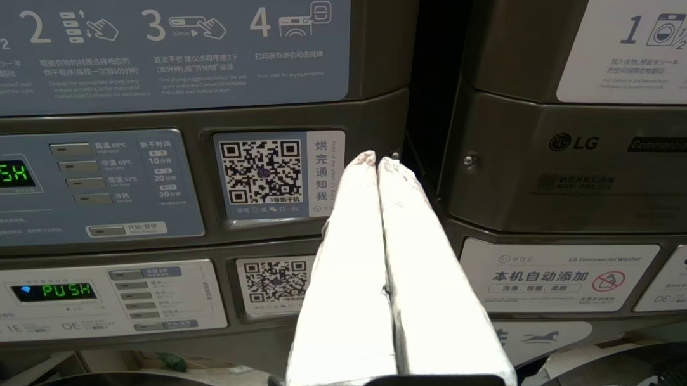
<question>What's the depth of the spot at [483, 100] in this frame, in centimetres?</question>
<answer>Around 33.2 centimetres.</answer>
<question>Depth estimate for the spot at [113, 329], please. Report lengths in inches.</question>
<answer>The camera is 16.6 inches from the spot at [113, 329].</answer>
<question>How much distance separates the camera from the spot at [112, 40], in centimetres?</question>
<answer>The spot at [112, 40] sits about 25.3 centimetres away.</answer>
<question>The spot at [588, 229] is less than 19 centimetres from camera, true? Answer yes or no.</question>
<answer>No.</answer>
